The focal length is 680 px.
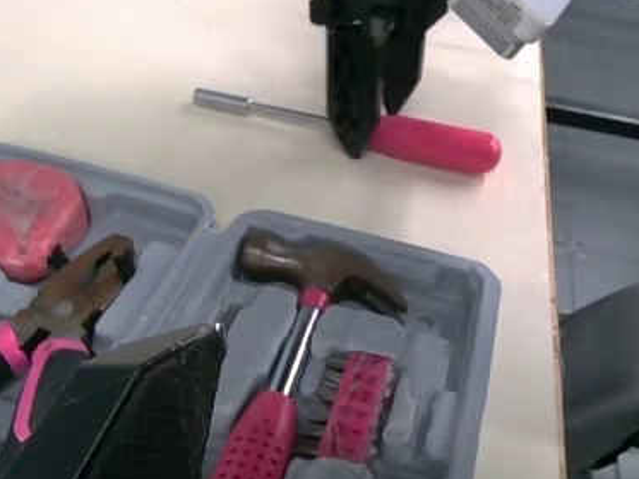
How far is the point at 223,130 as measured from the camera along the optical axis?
0.375 meters

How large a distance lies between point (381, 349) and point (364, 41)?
15.0 centimetres

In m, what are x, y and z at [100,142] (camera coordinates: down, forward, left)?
(-0.049, 0.360, 0.111)

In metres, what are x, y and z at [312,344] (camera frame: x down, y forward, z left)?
(0.040, 0.256, 0.002)

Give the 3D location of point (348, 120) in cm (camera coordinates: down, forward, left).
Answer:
(-6.1, 35.1, -1.6)

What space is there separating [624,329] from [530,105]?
6.11 inches

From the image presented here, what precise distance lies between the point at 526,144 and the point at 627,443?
188 millimetres

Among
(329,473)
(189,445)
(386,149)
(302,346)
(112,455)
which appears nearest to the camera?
(112,455)

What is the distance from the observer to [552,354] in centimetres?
27.3

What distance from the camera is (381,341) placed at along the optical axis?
0.838 ft

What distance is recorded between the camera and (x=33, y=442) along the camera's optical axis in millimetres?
65

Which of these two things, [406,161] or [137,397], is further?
[406,161]

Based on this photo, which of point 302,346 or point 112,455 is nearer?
point 112,455

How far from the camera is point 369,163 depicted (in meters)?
0.365

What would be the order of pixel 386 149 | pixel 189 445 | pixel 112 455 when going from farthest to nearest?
pixel 386 149
pixel 189 445
pixel 112 455

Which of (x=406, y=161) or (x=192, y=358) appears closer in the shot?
(x=192, y=358)

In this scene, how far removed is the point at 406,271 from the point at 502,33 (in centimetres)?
11.8

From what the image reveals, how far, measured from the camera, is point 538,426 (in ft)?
0.806

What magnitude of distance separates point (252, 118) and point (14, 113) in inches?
4.87

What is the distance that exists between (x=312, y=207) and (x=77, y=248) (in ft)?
0.351

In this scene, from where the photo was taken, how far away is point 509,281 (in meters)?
0.305

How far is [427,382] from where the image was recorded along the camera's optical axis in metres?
0.247

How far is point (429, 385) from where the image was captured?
0.809 ft
